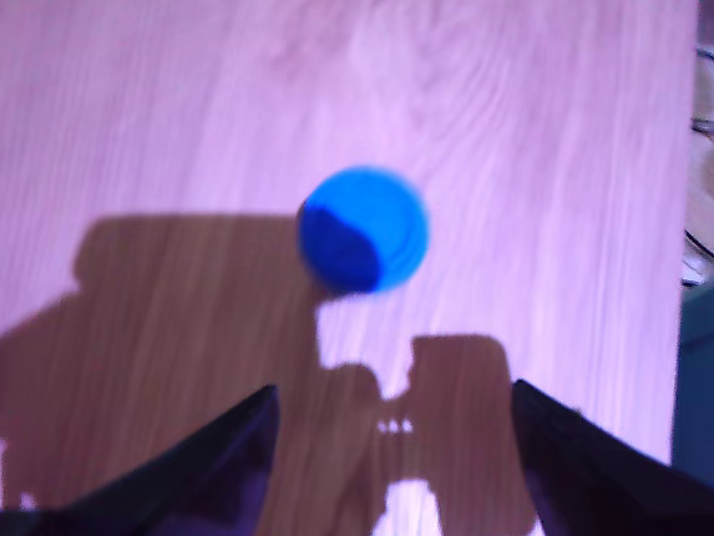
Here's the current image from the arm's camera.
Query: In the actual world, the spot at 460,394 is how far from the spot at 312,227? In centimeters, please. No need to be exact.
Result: About 8 centimeters, straight-line.
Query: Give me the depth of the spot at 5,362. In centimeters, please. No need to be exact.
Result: It's roughly 19 centimeters from the lens.
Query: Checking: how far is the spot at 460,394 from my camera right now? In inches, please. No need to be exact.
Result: The depth is 7 inches.
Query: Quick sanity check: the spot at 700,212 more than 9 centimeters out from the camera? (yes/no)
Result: Yes.
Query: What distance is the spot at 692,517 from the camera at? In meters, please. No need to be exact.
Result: Maybe 0.06 meters.
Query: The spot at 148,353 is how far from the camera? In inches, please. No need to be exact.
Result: It's 7 inches away.
